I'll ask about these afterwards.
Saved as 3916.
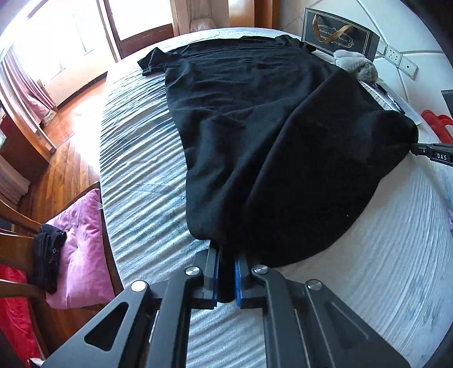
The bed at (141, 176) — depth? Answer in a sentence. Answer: By my estimate, the bed at (141, 176) is 6.5 in from the camera.
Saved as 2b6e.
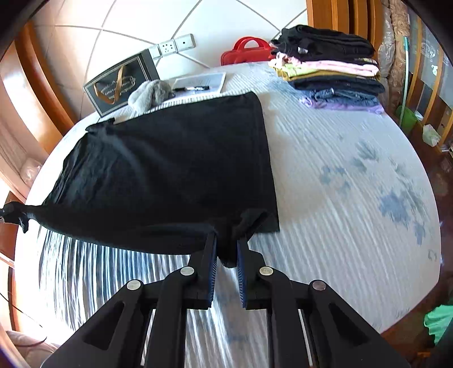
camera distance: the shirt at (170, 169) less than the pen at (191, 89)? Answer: yes
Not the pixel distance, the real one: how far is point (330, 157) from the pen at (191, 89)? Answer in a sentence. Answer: The distance from point (330, 157) to the pen at (191, 89) is 17.1 in.
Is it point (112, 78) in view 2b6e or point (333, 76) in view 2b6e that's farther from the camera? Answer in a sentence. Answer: Of point (112, 78) in view 2b6e and point (333, 76) in view 2b6e, the more remote from the camera is point (112, 78) in view 2b6e.
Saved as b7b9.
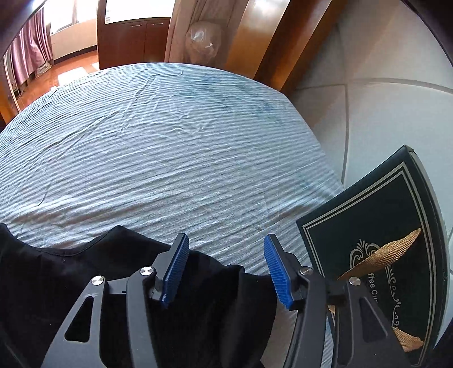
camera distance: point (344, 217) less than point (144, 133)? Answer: yes
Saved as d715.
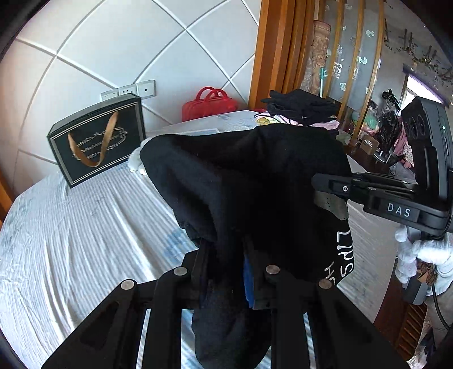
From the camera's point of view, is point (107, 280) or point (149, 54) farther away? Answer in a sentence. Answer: Of point (149, 54) and point (107, 280), the more remote from the camera is point (149, 54).
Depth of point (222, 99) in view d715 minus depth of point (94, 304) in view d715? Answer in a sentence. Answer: The offset in depth of point (222, 99) in view d715 relative to point (94, 304) in view d715 is 23.3 in.
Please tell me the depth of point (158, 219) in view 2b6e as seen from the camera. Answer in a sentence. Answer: Seen from the camera, point (158, 219) in view 2b6e lies at a depth of 9.3 in.
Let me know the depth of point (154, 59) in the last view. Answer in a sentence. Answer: Point (154, 59) in the last view is at a depth of 22.1 in.
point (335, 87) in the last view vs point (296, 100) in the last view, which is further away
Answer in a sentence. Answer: Of point (335, 87) in the last view and point (296, 100) in the last view, the more distant from the viewpoint is point (335, 87) in the last view.
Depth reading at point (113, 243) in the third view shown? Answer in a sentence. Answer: Along the camera's viewing axis, point (113, 243) in the third view shown is 5.9 in out.
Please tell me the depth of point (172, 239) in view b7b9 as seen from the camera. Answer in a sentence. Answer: The camera sees point (172, 239) in view b7b9 at a depth of 7.3 in.
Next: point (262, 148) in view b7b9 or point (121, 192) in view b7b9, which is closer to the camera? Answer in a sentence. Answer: Checking point (262, 148) in view b7b9 against point (121, 192) in view b7b9, the one with less depth is point (121, 192) in view b7b9.
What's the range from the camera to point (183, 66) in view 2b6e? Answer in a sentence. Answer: By my estimate, point (183, 66) in view 2b6e is 28.1 in from the camera.
